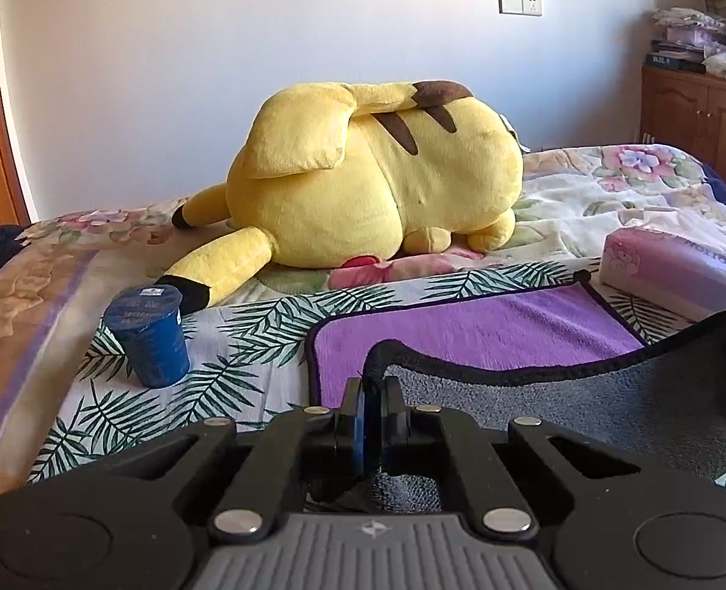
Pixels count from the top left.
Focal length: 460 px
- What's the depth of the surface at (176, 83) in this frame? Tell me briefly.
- I'd estimate 1.317 m.
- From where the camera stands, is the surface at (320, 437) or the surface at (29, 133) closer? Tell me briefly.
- The surface at (320, 437) is the nearer one.
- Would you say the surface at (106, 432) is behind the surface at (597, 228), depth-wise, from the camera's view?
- nope
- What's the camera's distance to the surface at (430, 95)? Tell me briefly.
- The surface at (430, 95) sits about 0.528 m away.
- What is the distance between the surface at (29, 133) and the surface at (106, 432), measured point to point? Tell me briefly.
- Looks like 1.600 m.
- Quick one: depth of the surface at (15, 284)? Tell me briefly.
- Estimated at 0.484 m.
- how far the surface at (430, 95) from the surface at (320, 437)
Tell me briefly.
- About 0.523 m apart.
